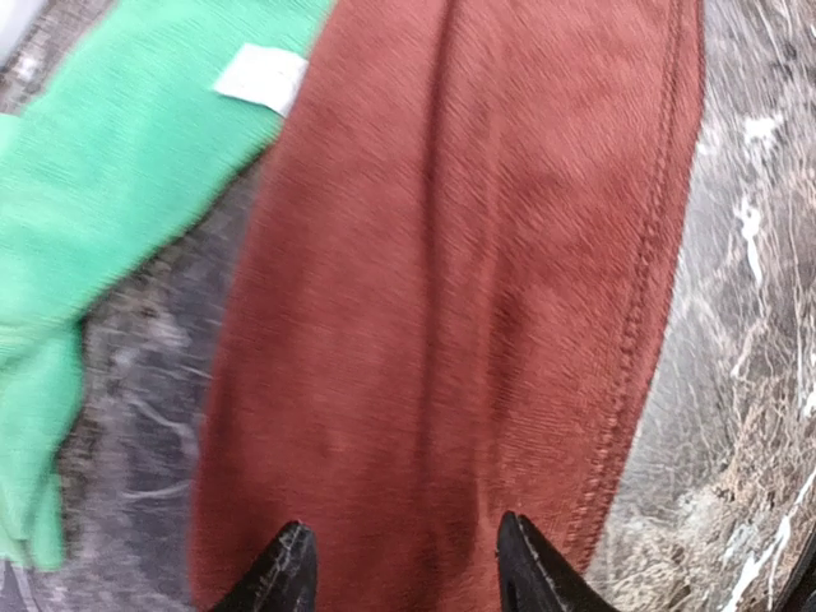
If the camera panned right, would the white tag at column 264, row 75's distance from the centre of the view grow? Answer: yes
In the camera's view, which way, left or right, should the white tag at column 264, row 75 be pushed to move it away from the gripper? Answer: left
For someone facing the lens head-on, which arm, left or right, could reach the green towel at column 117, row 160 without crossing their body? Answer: right
